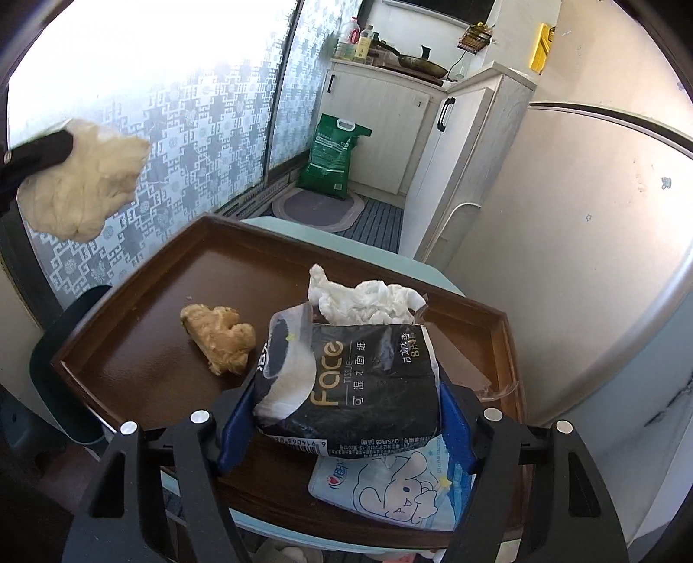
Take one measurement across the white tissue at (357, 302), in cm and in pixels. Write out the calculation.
True size ≈ 6.8 cm
Endpoints: (308, 290), (413, 316)
Size in pixels = √((413 - 308)² + (316 - 290)²) = 108 px
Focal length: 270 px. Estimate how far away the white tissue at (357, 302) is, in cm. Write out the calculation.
Distance from the camera = focal length × true size / size in pixels = 270 × 6.8 / 108 = 17.0 cm
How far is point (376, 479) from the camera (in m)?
0.091
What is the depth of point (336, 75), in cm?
99.7
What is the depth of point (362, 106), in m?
1.088
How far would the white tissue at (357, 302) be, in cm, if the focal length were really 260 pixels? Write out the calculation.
Distance from the camera = focal length × true size / size in pixels = 260 × 6.8 / 108 = 16.4 cm
